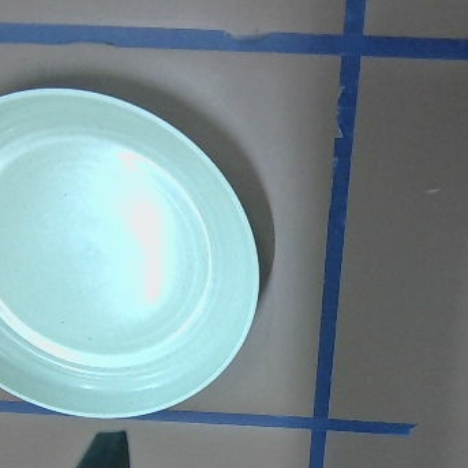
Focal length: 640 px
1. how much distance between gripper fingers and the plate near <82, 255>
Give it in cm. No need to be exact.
25
